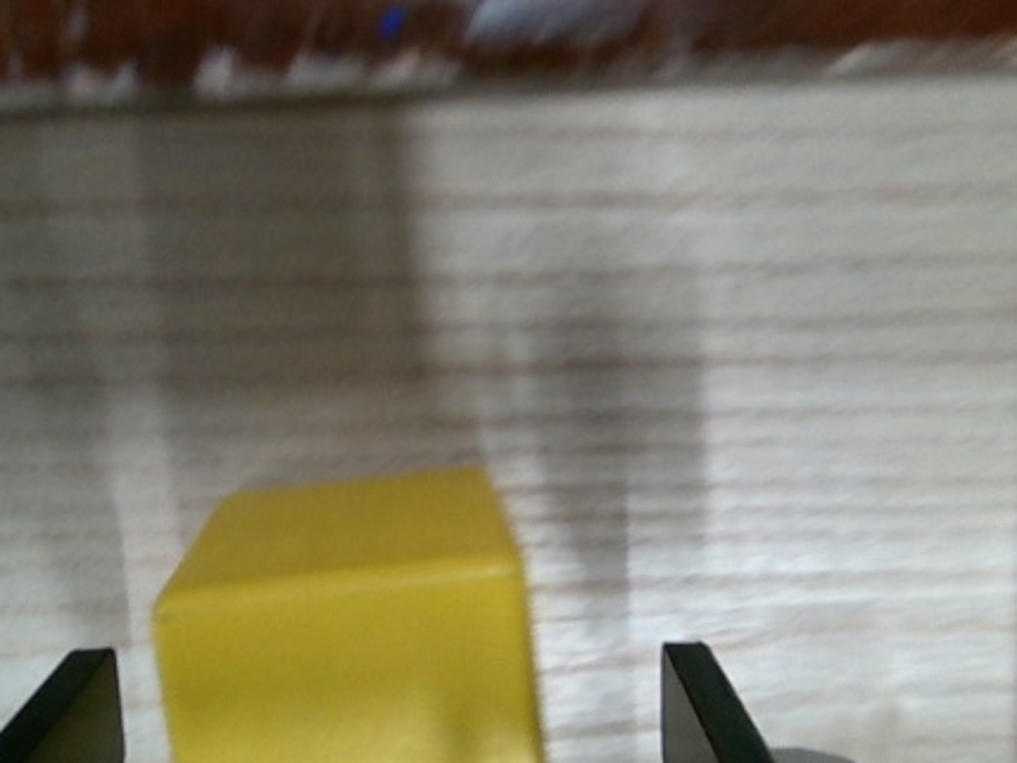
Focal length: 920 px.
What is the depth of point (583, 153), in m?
0.162
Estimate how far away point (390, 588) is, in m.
0.110
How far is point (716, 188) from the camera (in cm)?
16.4
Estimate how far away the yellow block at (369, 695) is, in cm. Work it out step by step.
Physical span ≈ 4.4 cm
Edge pixels: (167, 721), (533, 675)
Span in the image = √((533 − 167)² + (721 − 675)²) = 369 px
Distance from the camera = focal length × physical span ÷ span in the image = 920 × 4.4 ÷ 369 = 11.0 cm
